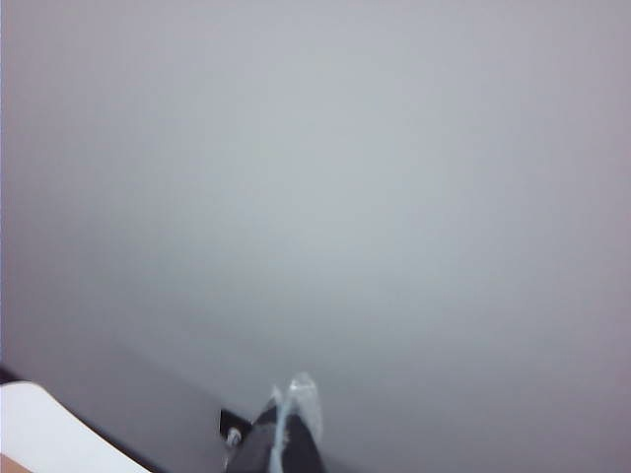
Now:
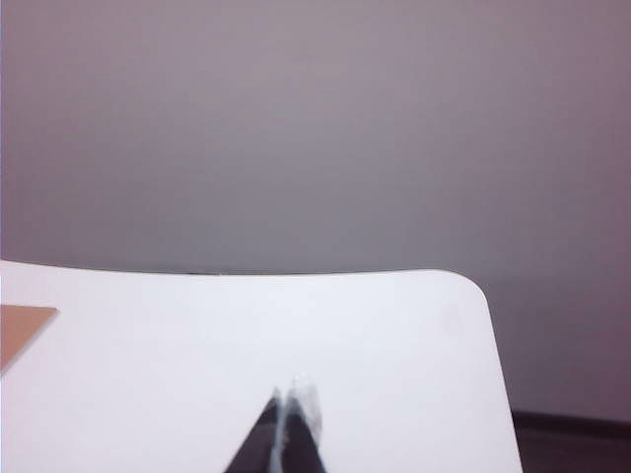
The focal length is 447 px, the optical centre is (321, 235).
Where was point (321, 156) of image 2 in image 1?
[391, 383]
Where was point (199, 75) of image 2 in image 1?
[306, 277]
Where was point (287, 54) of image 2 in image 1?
[390, 296]
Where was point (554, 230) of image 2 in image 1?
out of view
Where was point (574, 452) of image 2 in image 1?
out of view
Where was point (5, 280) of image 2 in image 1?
[79, 452]
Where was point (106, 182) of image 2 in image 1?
[193, 315]
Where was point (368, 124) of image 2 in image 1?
[445, 380]
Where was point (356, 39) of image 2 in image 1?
[458, 313]
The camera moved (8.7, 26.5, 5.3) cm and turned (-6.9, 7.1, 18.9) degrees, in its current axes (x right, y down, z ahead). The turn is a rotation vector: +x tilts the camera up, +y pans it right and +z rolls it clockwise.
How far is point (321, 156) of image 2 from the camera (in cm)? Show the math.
In image 1: (391, 383)
Lens distortion: small
With the camera's turn undone = (391, 383) rotated by (6.9, -7.1, -18.9) degrees = (368, 304)
Parallax in y = 304 − 156 = 148 px
Pixels from centre = 304 − 235 = 69 px
Depth = (focal length × move down − pixels from centre × move ahead) ÷ parallax = (447 × 26.5 − 69 × 5.3) ÷ 148 = (11845.5 − 365.7) ÷ 148 = 11479.8 ÷ 148 = 77.6 cm
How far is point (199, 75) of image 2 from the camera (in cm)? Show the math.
In image 1: (306, 277)
Lens distortion: small
With the camera's turn undone = (306, 277) rotated by (6.9, -7.1, -18.9) degrees = (257, 236)
Parallax in y = 236 − 75 = 161 px
Pixels from centre = 236 − 235 = 1 px
Depth = (focal length × move down − pixels from centre × move ahead) ÷ parallax = (447 × 26.5 − 1 × 5.3) ÷ 161 = (11845.5 − 5.3) ÷ 161 = 11840.2 ÷ 161 = 73.5 cm
